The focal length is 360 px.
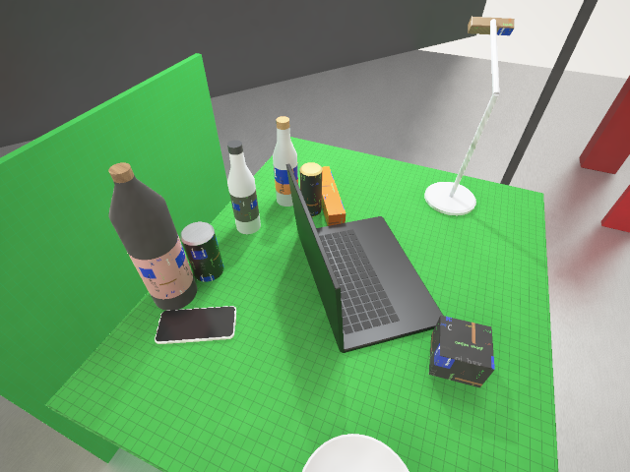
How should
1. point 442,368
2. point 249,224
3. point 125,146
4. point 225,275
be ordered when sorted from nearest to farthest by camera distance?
point 442,368
point 225,275
point 249,224
point 125,146

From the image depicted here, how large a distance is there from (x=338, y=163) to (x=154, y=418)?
0.799m

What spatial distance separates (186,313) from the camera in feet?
2.329

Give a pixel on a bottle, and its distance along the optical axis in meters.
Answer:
(242, 191), 0.785 meters

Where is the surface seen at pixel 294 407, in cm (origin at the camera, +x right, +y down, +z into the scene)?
(-3.3, 28.3, 59.3)

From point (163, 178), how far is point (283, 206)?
45.0 centimetres

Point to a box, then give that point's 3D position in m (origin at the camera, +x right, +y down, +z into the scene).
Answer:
(331,200), at (0.041, -0.091, 0.909)

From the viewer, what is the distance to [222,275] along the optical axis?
2.581ft

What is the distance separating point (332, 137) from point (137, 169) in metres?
2.057

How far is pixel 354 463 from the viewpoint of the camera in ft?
1.733

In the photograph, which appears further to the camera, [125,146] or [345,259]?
[125,146]

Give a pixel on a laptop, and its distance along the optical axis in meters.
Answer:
[364, 279], 0.765 meters

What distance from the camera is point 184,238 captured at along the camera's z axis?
69.6 cm

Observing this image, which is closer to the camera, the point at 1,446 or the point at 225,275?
the point at 225,275

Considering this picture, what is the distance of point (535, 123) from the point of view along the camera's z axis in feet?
6.134

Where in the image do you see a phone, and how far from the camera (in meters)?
(196, 324), 0.691 meters

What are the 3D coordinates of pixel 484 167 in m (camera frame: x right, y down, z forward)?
(1.226, -0.494, 2.600)

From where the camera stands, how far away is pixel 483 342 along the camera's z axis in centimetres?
59.9

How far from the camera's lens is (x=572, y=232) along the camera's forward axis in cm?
213.1

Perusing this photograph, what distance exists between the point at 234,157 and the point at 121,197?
0.841 ft

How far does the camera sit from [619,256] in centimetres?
200.1
